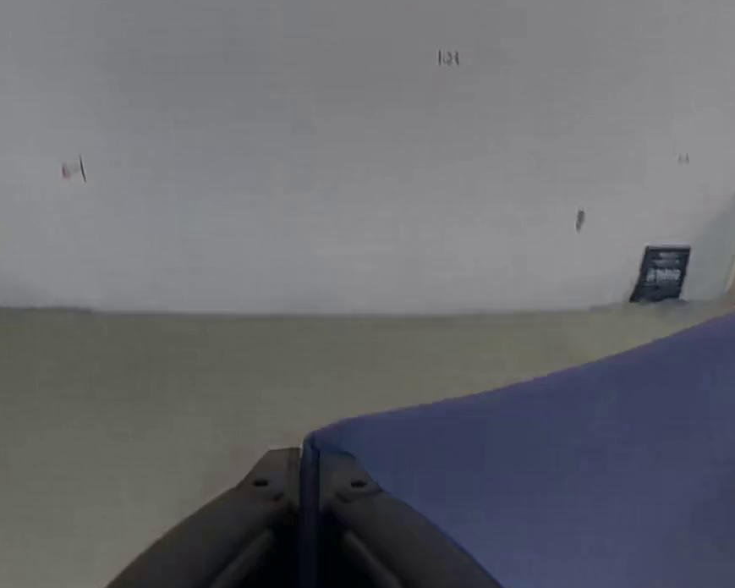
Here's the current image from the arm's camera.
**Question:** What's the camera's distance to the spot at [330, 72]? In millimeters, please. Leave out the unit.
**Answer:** 716

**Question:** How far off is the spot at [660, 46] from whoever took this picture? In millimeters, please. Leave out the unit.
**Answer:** 780

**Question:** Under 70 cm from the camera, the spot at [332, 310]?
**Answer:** No.

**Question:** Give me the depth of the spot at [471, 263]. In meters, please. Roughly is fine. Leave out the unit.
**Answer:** 0.95

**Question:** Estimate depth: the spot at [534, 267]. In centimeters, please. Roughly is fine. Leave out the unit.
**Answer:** 98

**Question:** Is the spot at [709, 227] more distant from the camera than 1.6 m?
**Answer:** No.

